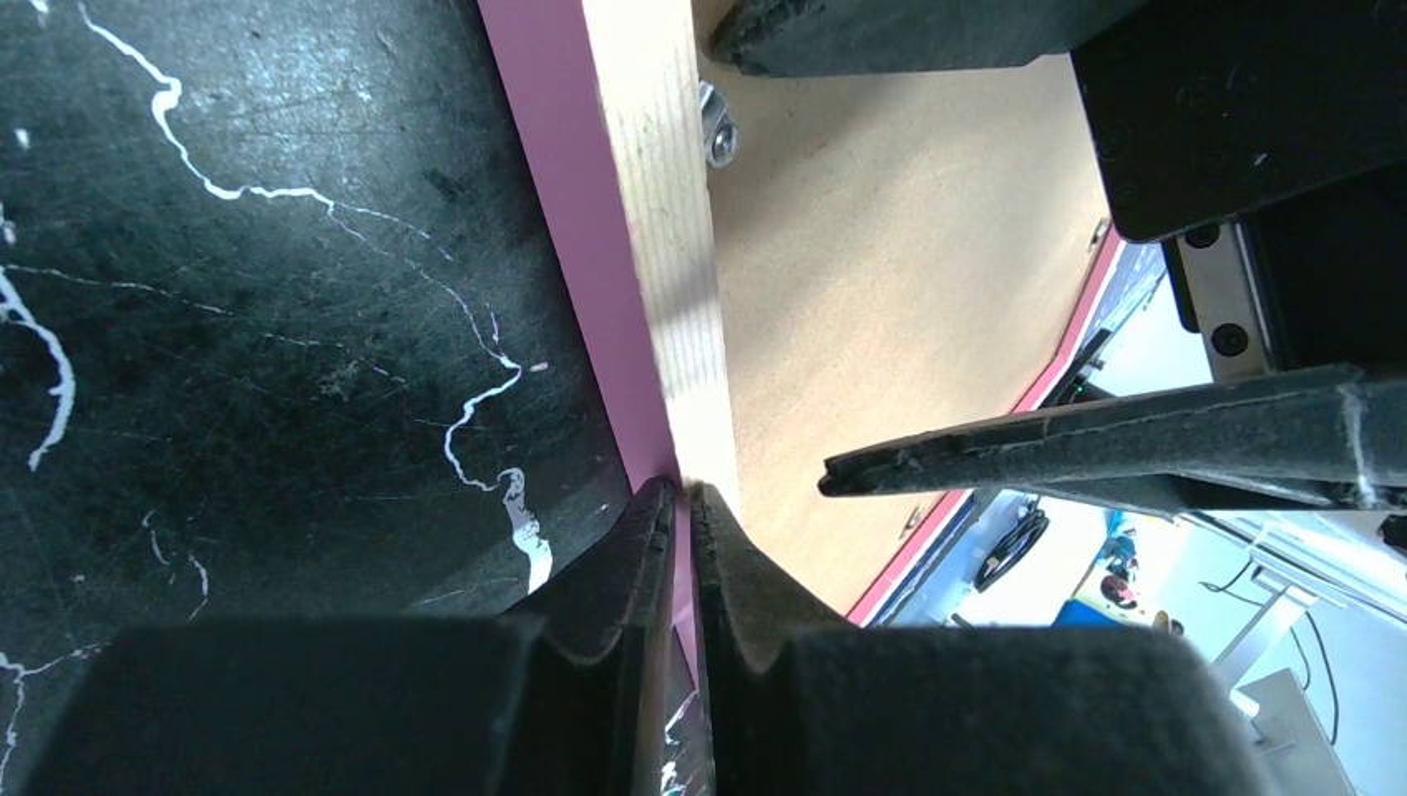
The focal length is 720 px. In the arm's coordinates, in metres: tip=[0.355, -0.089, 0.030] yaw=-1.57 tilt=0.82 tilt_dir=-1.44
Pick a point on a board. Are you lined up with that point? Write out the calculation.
Board: pixel (309, 443)
Where the gripper would land if lowered vertically: (628, 452)
Offset right in the picture ≈ -0.055 m
Offset up in the picture ≈ 0.047 m
Picture right, in the arm's axes = (cos(yaw), sin(yaw)) = (cos(-1.57), sin(-1.57)) = (0.001, -1.000)
Picture up, in the arm's axes = (-sin(yaw), cos(yaw)) = (1.000, 0.001)
Move = offset right × picture right + offset up × picture up = -0.055 × (0.001, -1.000) + 0.047 × (1.000, 0.001) = (0.047, 0.055) m
New position = tip + move = (0.355, -0.089) + (0.047, 0.055) = (0.402, -0.034) m
Length of the move = √(0.047² + 0.055²) = 0.072 m
Lined up (within 0.02 m)? 0.072 ≥ 0.02, so no
